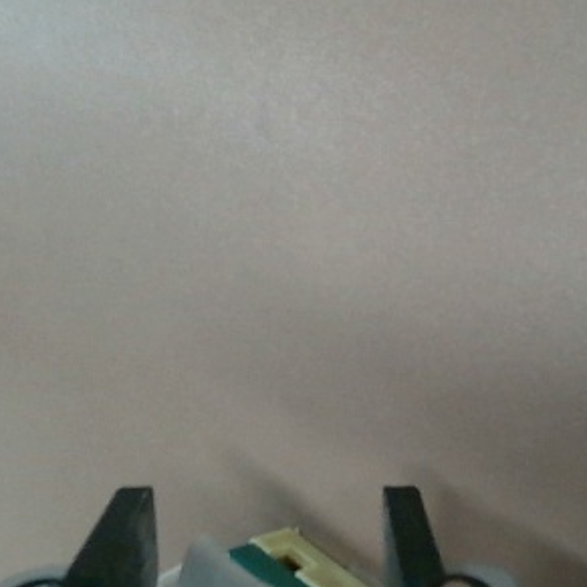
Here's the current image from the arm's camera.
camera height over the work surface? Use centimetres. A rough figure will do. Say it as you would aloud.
Seventeen centimetres

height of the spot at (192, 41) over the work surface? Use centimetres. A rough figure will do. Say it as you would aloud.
Zero centimetres

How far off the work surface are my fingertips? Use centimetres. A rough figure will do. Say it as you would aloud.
Four centimetres

